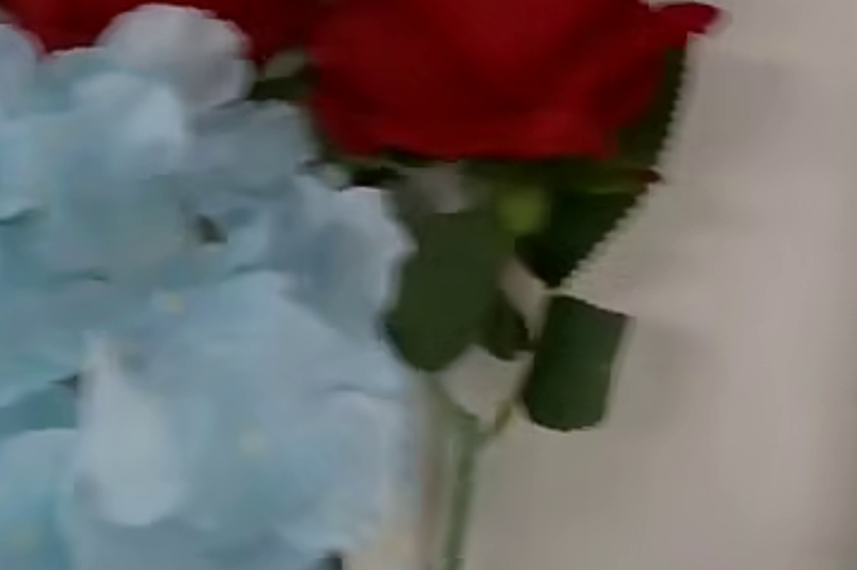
Prompt: Relative to the camera, where is the green leaf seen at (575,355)? Axes are x right, y up, z forward; units are centimeters.
Response: (4.3, -2.6, 24.0)

